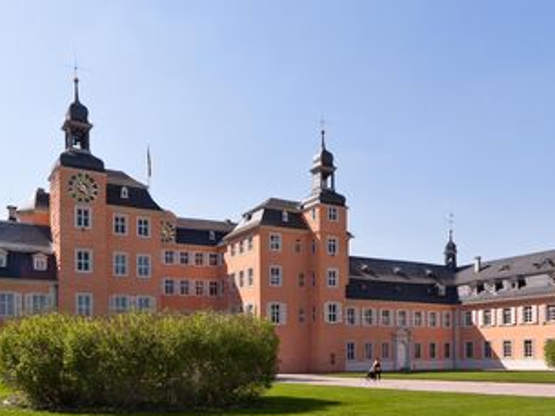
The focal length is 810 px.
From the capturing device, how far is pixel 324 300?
61.0 metres

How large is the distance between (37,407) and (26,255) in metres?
30.8

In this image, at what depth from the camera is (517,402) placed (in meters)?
24.0

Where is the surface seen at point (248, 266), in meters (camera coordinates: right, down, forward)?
(-2.20, 4.32, 60.20)

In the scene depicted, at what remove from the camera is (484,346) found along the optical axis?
6822 centimetres

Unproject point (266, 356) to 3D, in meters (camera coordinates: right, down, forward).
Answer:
(-0.34, 4.45, 24.24)

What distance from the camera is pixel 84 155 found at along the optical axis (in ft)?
178

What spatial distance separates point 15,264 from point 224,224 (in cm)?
2351

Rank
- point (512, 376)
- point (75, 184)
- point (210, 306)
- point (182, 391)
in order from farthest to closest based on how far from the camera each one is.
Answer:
point (210, 306) → point (75, 184) → point (512, 376) → point (182, 391)

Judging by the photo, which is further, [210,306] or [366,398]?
[210,306]

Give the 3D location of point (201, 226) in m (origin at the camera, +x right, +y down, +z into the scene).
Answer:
(-6.54, 1.55, 68.64)

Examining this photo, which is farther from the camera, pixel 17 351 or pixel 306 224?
pixel 306 224

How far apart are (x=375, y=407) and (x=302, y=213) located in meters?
40.3

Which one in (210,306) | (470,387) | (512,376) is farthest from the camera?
(210,306)

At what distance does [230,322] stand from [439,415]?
6787 millimetres

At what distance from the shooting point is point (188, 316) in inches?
943

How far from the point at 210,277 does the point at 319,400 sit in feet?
129

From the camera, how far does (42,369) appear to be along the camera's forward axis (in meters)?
22.5

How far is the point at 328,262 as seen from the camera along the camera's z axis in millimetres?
61431

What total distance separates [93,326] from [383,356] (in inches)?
1794

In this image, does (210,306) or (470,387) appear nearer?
(470,387)

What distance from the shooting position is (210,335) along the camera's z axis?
75.9 ft

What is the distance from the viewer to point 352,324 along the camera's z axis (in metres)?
63.6
